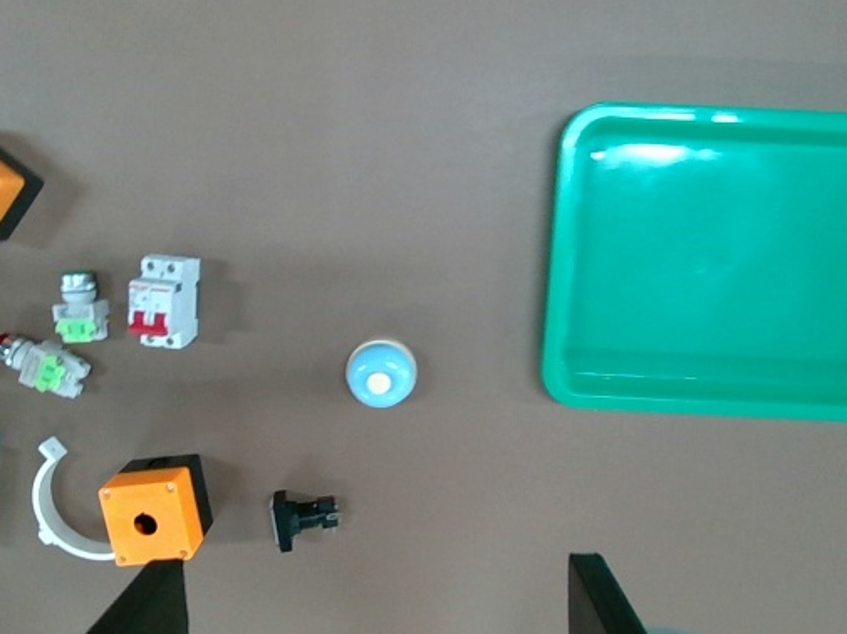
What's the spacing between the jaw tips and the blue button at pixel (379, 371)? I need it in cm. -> That's about 41.0 centimeters.
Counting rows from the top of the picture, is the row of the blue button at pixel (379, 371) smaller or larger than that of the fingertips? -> The row number is smaller for the blue button at pixel (379, 371).
